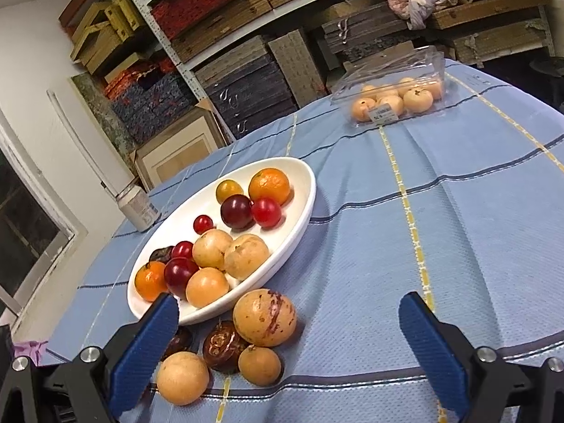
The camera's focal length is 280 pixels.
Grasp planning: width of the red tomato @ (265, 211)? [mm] Roughly 33mm.
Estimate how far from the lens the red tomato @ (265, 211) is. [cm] Roughly 29.0cm.
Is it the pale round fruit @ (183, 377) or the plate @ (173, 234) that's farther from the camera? The plate.
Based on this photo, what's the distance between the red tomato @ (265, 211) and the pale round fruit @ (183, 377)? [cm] Roughly 17.8cm.
